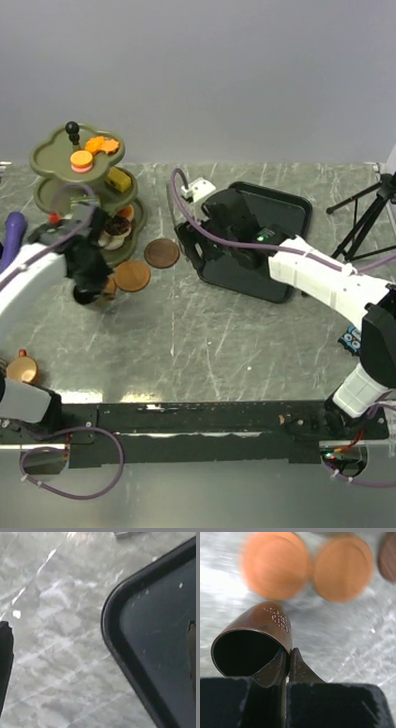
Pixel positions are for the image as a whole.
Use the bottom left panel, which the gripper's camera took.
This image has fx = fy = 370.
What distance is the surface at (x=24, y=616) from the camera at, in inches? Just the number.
12.1

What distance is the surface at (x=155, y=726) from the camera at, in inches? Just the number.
11.5

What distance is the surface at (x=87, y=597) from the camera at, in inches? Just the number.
12.0

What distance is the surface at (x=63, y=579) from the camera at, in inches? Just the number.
12.0

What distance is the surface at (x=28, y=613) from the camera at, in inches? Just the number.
12.1

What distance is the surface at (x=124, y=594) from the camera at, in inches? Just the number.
11.5

